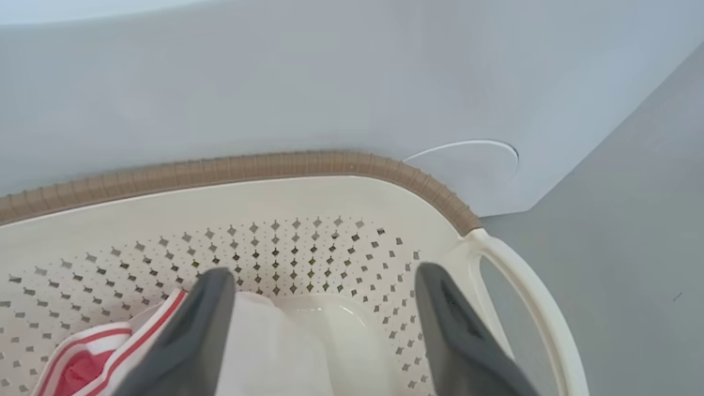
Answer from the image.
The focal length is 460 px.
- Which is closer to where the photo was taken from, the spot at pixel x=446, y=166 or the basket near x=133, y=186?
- the basket near x=133, y=186
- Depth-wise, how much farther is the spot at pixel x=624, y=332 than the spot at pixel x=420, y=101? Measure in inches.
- 6.2 in
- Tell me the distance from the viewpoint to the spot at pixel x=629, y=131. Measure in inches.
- 19.9 in
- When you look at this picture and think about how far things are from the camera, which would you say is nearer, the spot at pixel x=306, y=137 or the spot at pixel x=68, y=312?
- the spot at pixel x=306, y=137
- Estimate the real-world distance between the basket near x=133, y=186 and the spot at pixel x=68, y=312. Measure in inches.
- 4.3 in
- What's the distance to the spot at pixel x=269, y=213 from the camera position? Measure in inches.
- 10.1 in
